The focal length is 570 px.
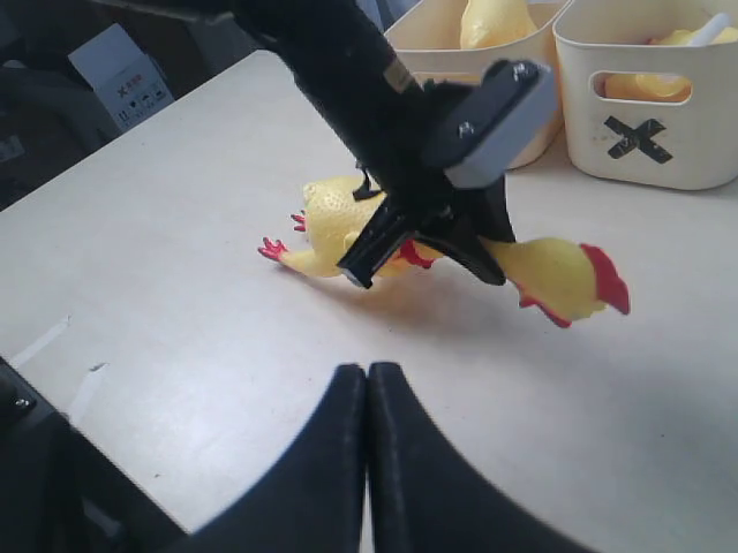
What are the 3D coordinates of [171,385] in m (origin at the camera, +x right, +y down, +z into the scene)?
(-0.173, 0.117, 0.505)

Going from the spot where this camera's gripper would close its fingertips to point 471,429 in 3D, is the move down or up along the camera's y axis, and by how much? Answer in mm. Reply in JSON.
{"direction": "down", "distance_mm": 90}

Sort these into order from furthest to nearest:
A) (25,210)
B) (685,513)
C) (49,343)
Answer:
(25,210)
(49,343)
(685,513)

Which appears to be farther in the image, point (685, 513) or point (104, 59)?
point (104, 59)

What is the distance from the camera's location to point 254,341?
0.519m

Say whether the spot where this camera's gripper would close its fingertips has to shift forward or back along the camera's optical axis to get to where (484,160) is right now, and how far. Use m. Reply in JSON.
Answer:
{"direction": "forward", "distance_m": 0.153}

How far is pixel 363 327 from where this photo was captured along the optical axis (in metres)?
0.496

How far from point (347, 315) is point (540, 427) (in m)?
0.195

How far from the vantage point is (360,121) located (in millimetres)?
304

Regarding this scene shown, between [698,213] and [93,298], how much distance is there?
0.613m

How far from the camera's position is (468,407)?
409mm

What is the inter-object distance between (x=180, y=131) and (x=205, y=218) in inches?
11.61

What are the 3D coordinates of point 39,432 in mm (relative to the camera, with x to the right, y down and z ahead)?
(-284, 156, 499)

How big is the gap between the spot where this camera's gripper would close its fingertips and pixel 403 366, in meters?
0.337

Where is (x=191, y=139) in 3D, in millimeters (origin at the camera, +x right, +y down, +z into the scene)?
(-276, -180, 900)

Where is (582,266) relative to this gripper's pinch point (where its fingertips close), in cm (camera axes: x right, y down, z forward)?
(11.8, -2.5, 19.1)

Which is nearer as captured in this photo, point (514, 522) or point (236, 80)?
point (514, 522)

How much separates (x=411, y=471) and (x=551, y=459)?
1.070 ft

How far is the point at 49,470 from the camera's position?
0.485m

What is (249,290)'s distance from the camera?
0.576 metres

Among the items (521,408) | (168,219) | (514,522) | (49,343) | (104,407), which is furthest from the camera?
(168,219)

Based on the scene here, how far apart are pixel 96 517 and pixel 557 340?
39.8 centimetres

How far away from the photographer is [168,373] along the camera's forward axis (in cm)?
51.8

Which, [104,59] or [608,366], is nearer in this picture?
[608,366]

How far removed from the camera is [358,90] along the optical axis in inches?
11.65

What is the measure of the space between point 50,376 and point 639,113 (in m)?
0.594

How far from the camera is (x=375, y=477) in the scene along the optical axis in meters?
0.094
